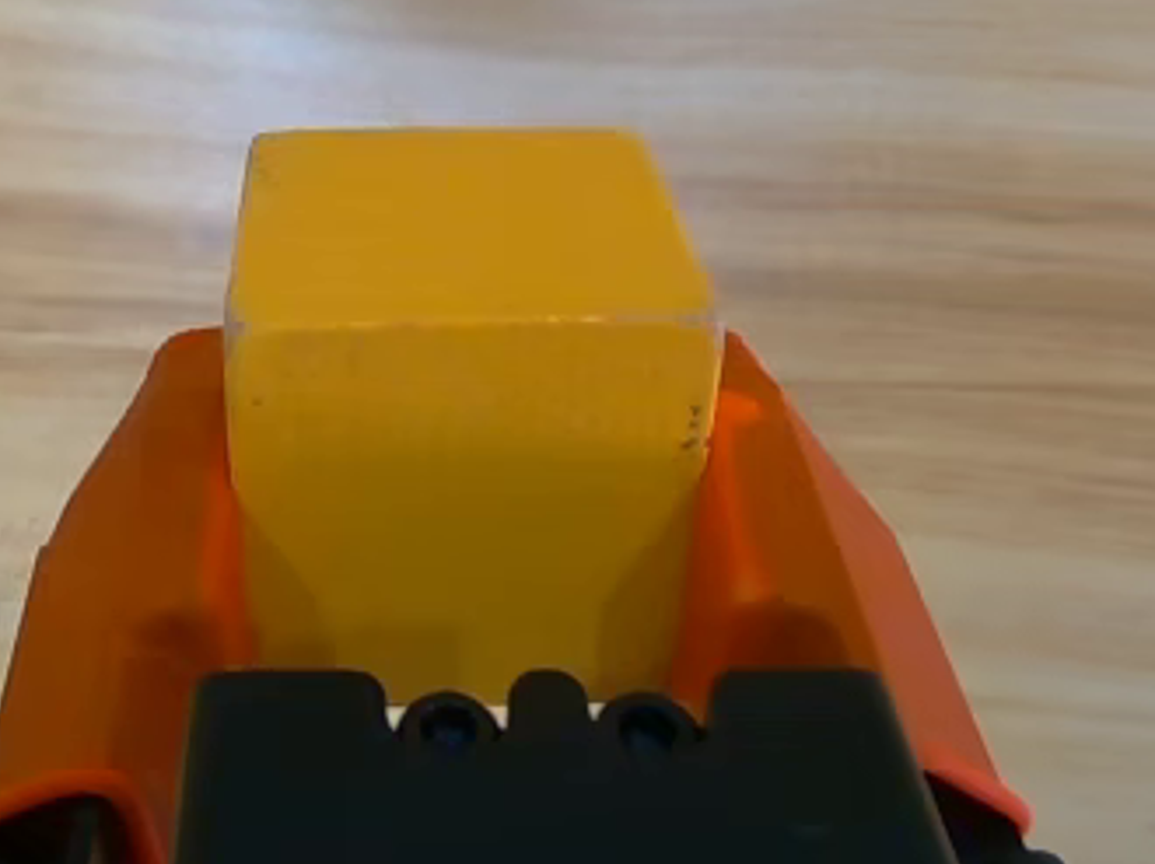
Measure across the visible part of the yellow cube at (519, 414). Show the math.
Physical size ≈ 4.0 cm
Endpoints: (229, 414), (708, 414)
Size in pixels = 708 − 229 = 479 px
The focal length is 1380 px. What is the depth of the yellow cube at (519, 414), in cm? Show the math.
Depth = focal length × physical size ÷ size in pixels = 1380 × 4.0 ÷ 479 = 11.5 cm
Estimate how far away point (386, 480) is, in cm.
11.6
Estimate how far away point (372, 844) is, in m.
0.072
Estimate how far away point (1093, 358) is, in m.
0.274
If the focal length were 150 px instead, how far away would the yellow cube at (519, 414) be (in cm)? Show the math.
Depth = focal length × physical size ÷ size in pixels = 150 × 4.0 ÷ 479 = 1.3 cm
